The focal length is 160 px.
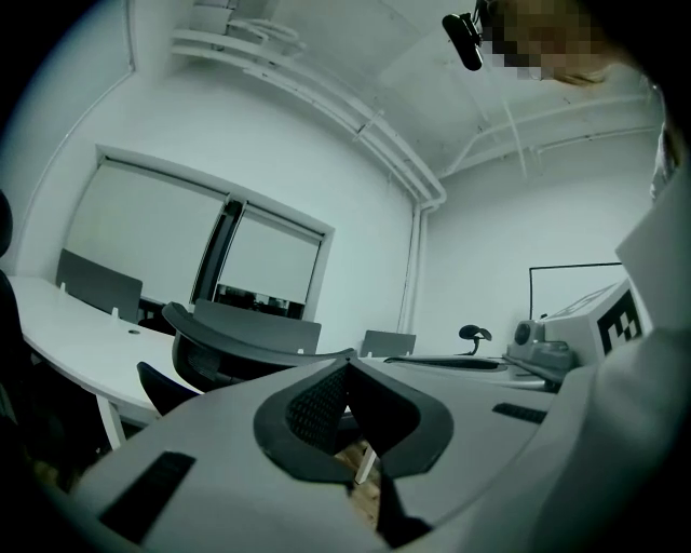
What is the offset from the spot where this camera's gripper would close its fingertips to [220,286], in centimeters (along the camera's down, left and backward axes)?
(0.4, 85.8, -85.2)

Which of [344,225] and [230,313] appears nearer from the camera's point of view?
[230,313]

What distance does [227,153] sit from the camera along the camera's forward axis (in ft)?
2.678

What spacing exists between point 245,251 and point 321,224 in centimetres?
60.7

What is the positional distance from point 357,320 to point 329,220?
0.861m

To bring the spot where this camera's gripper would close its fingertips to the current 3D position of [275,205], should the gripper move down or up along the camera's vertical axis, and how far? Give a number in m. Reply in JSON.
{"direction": "up", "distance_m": 0.581}

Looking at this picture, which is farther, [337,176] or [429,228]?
[429,228]

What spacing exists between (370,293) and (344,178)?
1.094 meters

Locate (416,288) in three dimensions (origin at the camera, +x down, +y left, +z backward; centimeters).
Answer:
(12.7, -84.3, -185.4)

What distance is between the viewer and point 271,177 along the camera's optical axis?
3.292 ft

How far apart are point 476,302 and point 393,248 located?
3.443 feet

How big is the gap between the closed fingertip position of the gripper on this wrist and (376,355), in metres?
1.424

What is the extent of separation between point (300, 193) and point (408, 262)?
138.4 cm

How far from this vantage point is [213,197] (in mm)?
896

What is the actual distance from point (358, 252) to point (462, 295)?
121.9 cm

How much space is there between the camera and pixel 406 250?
185.3 centimetres

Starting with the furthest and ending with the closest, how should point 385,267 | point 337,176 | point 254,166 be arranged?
point 385,267 > point 337,176 > point 254,166

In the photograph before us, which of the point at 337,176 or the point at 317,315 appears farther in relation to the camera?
the point at 337,176

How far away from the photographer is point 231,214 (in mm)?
1023

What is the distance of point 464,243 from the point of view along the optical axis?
65.05 inches

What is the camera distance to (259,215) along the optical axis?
112.2 cm

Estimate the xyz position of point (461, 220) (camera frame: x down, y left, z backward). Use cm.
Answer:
(-72.1, -145.5, -173.9)

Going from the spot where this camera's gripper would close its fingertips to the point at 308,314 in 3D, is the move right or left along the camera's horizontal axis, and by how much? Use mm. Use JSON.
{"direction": "left", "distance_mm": 295}

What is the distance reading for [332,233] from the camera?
4.309ft

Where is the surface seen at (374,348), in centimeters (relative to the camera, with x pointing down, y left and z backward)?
(60.3, -24.7, -133.3)

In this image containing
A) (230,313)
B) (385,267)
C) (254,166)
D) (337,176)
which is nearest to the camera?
(230,313)

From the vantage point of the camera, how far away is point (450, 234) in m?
1.809
